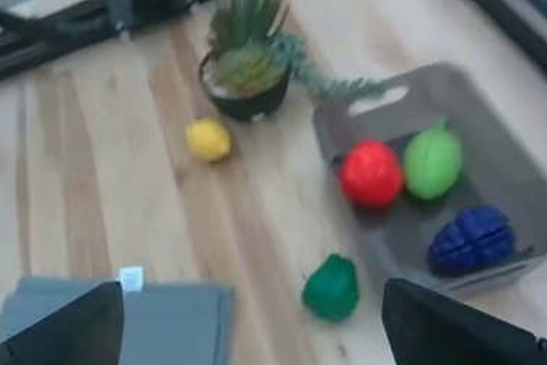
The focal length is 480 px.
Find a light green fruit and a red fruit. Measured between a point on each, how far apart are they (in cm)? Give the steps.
Light green fruit: at (432, 160), depth ~ 41.3 cm
Red fruit: at (371, 170), depth ~ 41.7 cm
Gap across the image ~ 5.3 cm
Depth gap = 41.7 - 41.3 = 0.4 cm
Straight-line distance = sqrt(gap across the image**2 + depth gap**2) = sqrt(5.3**2 + 0.4**2) = 5.3 cm
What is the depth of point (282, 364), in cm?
40.4
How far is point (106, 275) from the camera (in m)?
0.49
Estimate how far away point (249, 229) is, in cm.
47.7
